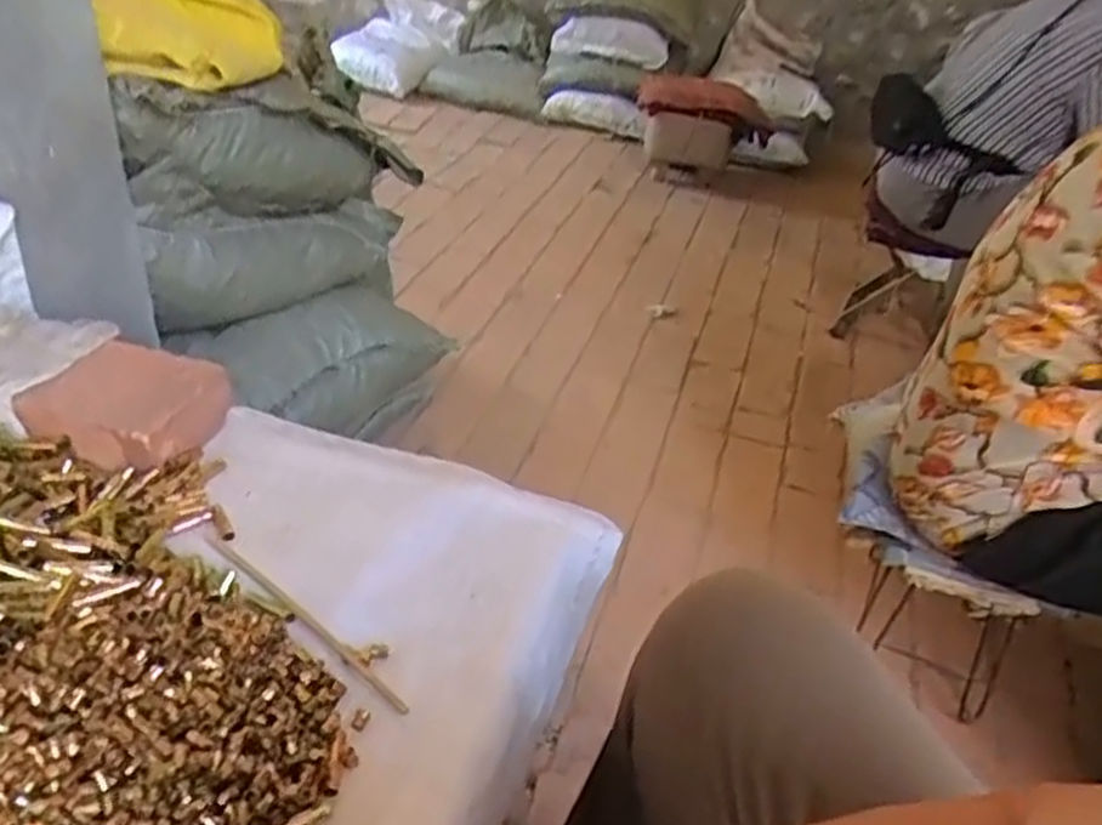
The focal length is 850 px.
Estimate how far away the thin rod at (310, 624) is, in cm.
59.4
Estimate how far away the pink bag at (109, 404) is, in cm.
72.6
